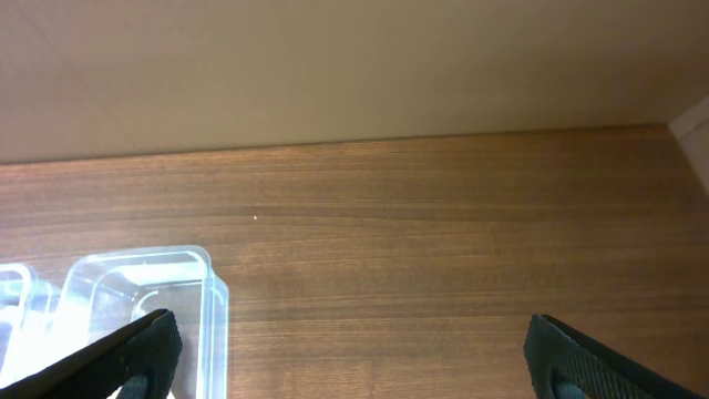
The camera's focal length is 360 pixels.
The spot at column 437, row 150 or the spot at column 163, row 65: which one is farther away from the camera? the spot at column 437, row 150
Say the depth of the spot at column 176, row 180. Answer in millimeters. 481 mm
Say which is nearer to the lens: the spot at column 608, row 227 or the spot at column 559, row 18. the spot at column 559, row 18
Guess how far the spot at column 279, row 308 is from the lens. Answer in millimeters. 413 mm
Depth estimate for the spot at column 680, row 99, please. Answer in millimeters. 489 mm
